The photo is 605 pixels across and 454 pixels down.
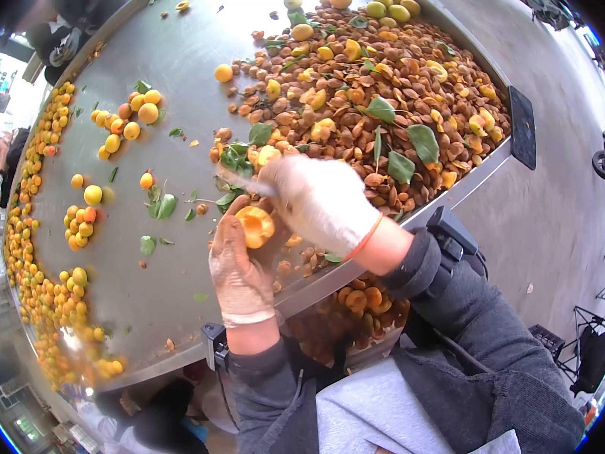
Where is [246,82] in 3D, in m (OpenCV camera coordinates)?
(-0.100, -0.262, 0.353)

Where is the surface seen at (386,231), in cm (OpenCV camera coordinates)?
(8.4, 0.5, 22.4)

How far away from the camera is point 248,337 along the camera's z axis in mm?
236

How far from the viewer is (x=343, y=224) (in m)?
0.214

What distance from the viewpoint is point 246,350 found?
0.239 metres

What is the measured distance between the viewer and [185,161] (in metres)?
0.363

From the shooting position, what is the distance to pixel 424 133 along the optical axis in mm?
266

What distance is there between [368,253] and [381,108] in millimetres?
204

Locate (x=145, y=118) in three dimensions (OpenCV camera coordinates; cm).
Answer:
(-30.1, -21.3, 33.9)

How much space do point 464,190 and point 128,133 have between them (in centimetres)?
60.9

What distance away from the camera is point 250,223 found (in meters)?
0.252

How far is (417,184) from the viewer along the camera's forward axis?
31.2 centimetres

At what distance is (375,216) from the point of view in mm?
232

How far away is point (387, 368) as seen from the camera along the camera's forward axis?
265mm
